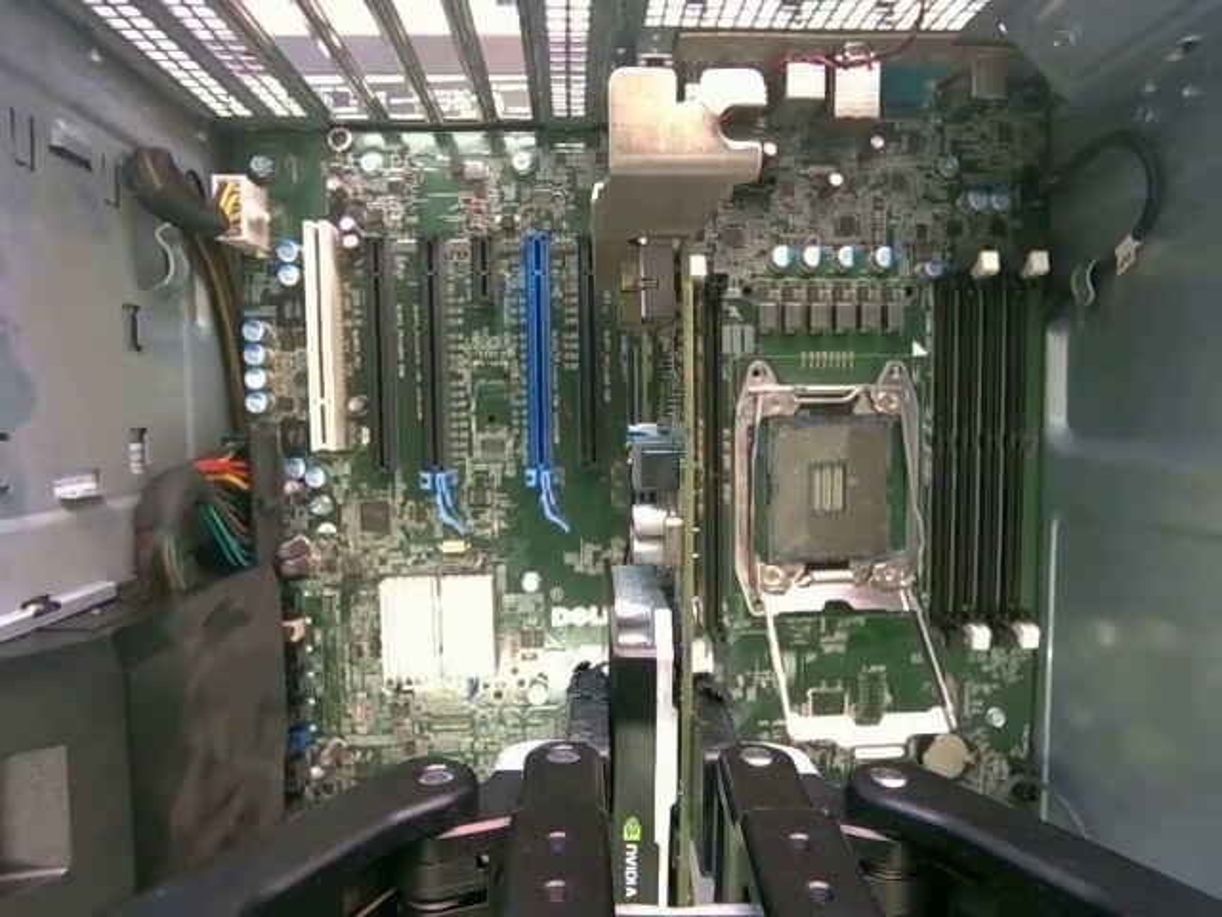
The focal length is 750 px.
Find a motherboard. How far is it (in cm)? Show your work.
Pixel: (478, 574)
Opposite edges: (280, 435), (1038, 429)
Size in pixels = sqrt((1038 - 280)^2 + (435 - 429)^2) = 758 px
Physical size: about 30.6 cm
Depth = focal length * physical size / size in pixels = 750 * 30.6 / 758 = 30.3 cm
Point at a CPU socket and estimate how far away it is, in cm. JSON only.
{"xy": [823, 478], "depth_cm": 30.5}
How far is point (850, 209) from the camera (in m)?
0.299
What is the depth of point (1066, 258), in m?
0.293
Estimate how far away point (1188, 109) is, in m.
0.234
